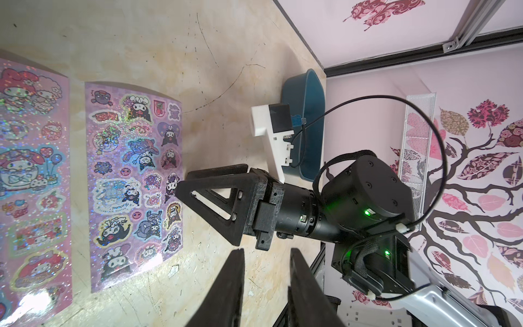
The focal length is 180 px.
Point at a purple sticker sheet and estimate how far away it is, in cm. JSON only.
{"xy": [133, 121], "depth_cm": 17.6}
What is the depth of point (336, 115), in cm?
81.7
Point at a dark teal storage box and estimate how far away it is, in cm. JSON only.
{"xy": [302, 93], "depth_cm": 38.8}
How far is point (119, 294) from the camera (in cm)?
17.5
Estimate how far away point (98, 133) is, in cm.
15.6
